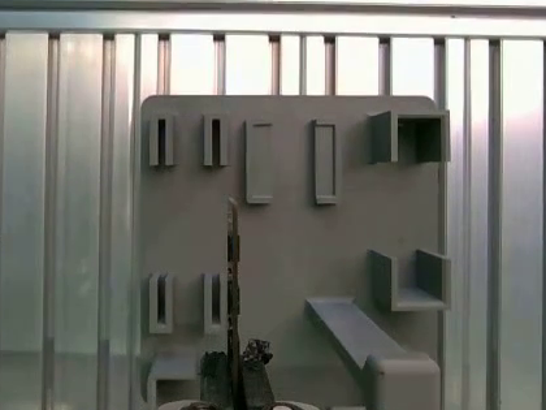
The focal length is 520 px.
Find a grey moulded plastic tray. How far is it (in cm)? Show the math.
Position in the image: (334, 178)
Edge pixels: (141, 261), (447, 261)
Size in the image = 447 − 141 = 306 px
Actual size ≈ 20.0 cm
Depth = focal length × actual size ÷ size in the image = 520 × 20.0 ÷ 306 = 34.0 cm
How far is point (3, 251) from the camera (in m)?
0.36
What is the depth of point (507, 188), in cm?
36.5
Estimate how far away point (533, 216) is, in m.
0.36
